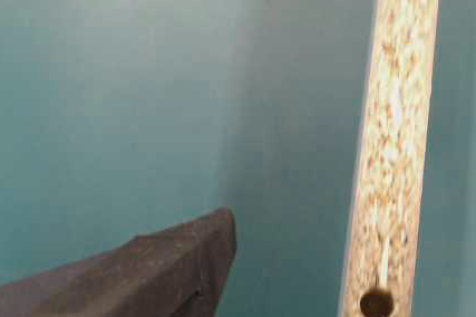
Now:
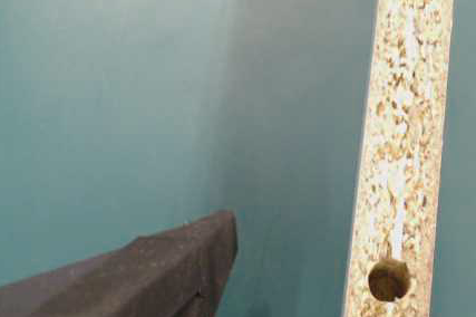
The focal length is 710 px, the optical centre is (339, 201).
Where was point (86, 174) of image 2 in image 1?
[118, 203]
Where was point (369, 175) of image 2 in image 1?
[361, 218]
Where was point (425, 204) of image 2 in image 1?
[406, 242]
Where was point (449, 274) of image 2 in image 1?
[428, 291]
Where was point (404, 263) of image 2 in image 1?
[389, 291]
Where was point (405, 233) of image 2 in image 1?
[390, 266]
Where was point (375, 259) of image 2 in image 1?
[365, 286]
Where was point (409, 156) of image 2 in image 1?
[394, 202]
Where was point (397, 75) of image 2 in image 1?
[385, 133]
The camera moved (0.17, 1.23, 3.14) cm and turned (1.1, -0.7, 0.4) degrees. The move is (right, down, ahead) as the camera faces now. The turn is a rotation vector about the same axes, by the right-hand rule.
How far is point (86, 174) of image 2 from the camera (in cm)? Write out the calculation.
Match in image 1: (118, 203)
Lens distortion: small
Without the rotation = (118, 203) rotated by (-1.1, 0.7, -0.4) degrees = (127, 218)
Parallax in y = 218 − 174 = 44 px
Pixels from centre = 218 − 201 = 17 px
Depth = (focal length × move down − pixels from centre × move ahead) / parallax = (710 × 1.23 − 17 × 3.14) / 44 = (873.3 − 53.38) / 44 = 819.92 / 44 = 18.6 cm
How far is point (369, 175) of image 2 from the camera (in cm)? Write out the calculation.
Match in image 1: (361, 218)
Lens distortion: small
Without the rotation = (361, 218) rotated by (-1.1, 0.7, -0.4) degrees = (370, 231)
Parallax in y = 231 − 175 = 56 px
Pixels from centre = 231 − 201 = 30 px
Depth = (focal length × move down − pixels from centre × move ahead) / parallax = (710 × 1.23 − 30 × 3.14) / 56 = (873.3 − 94.2) / 56 = 779.1 / 56 = 13.9 cm
